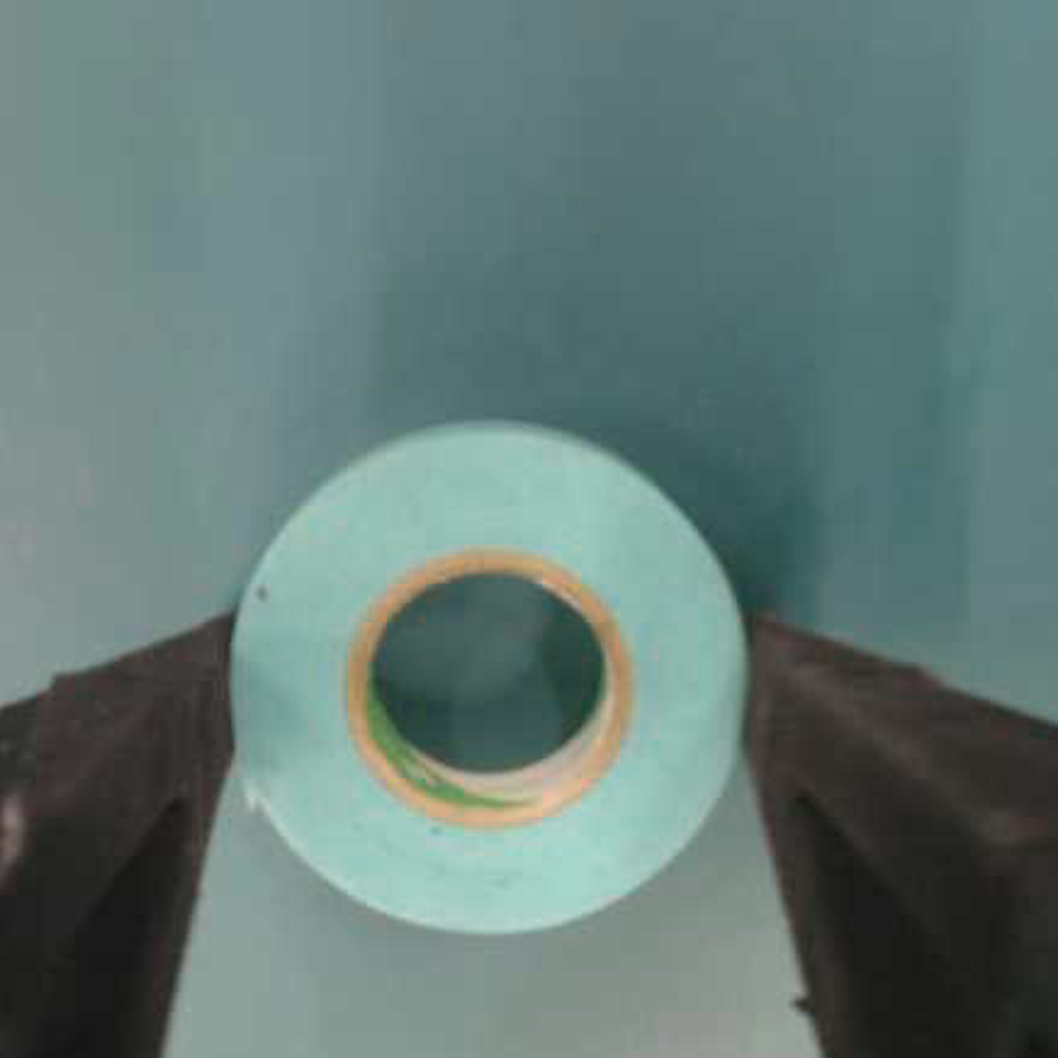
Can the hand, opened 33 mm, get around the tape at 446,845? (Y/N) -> N
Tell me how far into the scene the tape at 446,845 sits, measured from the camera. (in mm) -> 166
